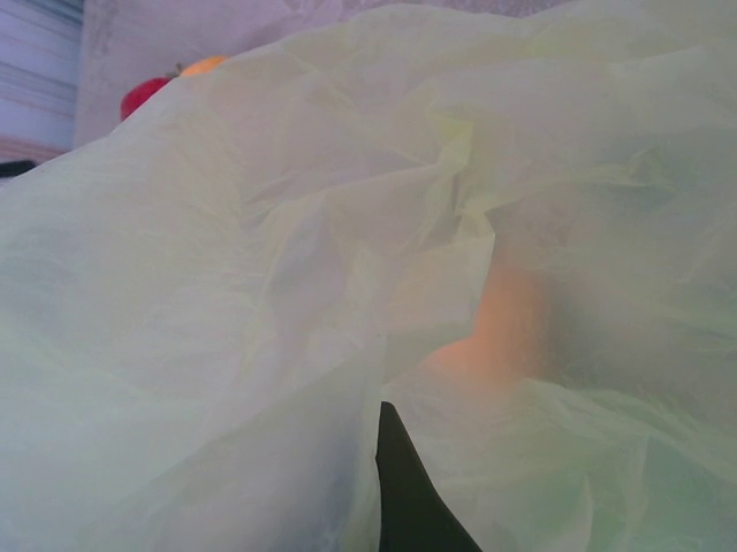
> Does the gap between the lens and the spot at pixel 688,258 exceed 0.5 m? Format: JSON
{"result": false}
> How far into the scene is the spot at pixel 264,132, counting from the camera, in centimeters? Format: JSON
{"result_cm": 29.6}
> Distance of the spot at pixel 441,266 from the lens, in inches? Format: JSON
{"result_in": 9.8}
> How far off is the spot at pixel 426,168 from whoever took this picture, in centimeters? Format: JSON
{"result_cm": 26.0}
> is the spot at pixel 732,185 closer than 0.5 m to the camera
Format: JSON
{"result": true}
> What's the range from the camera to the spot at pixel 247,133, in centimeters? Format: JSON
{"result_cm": 29.7}
